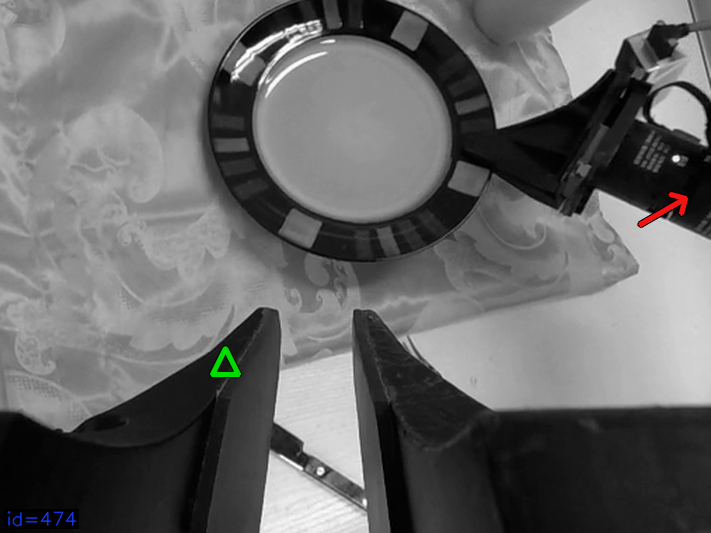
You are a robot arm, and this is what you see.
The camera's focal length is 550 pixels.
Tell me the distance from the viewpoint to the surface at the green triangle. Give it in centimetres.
10.2
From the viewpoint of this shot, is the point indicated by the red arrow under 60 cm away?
yep
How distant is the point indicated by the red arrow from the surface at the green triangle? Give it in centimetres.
38.3
